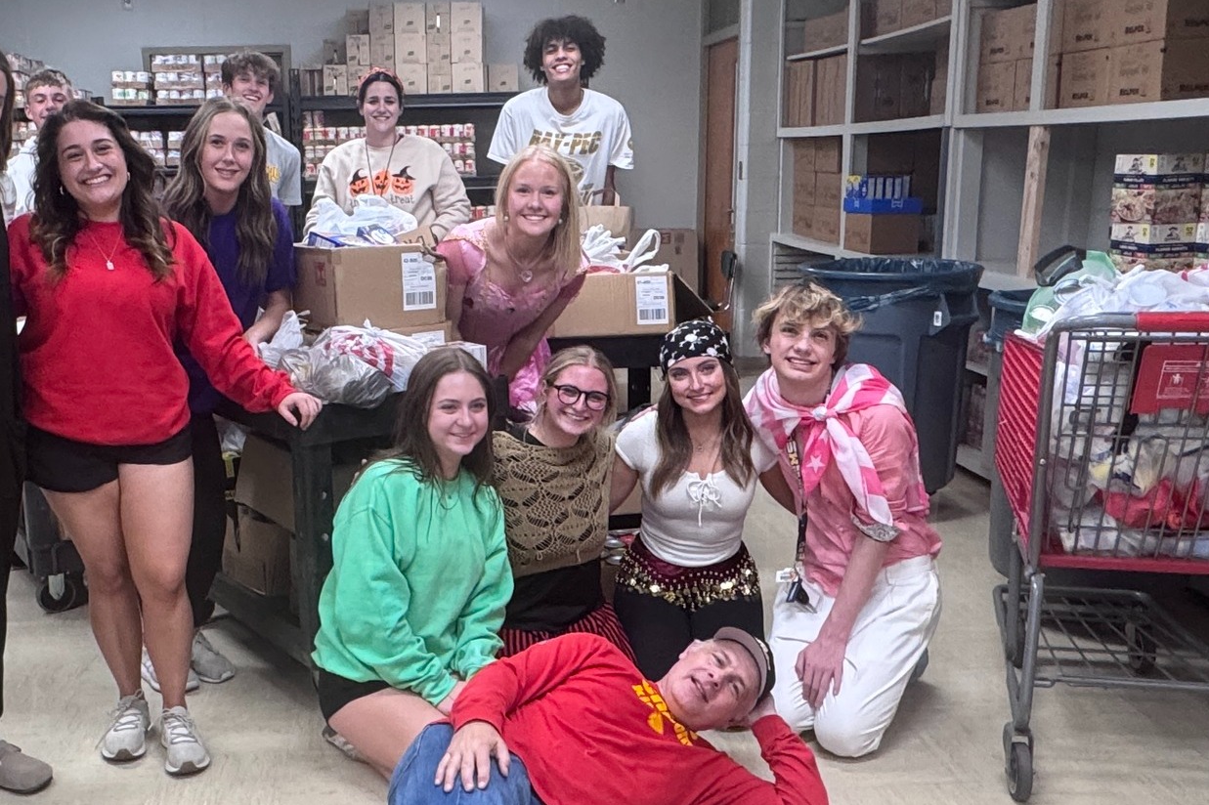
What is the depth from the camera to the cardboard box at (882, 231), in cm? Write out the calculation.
Edge pixels: (842, 234), (920, 234)
Actual span parallel to the image plane ~ 34.6 cm
Span in the image = 920 - 842 = 78 px
Focal length ~ 1170 px
Distance = focal length * actual span / span in the image = 1170 * 34.6 / 78 = 519.0 cm
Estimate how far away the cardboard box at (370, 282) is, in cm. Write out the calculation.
Edge pixels: (296, 287), (446, 287)
Actual span parallel to the image plane ~ 35.0 cm
Span in the image = 446 - 296 = 150 px
Distance = focal length * actual span / span in the image = 1170 * 35.0 / 150 = 273.0 cm
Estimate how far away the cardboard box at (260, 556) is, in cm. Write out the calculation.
Edge pixels: (255, 510), (255, 592)
Actual span parallel to the image plane ~ 21.0 cm
Span in the image = 592 - 510 = 82 px
Distance = focal length * actual span / span in the image = 1170 * 21.0 / 82 = 299.6 cm
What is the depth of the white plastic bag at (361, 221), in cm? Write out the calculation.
Edge pixels: (306, 226), (417, 220)
Actual span parallel to the image plane ~ 27.1 cm
Span in the image = sqrt((417 - 306)**2 + (226 - 220)**2) = 111 px
Distance = focal length * actual span / span in the image = 1170 * 27.1 / 111 = 285.6 cm
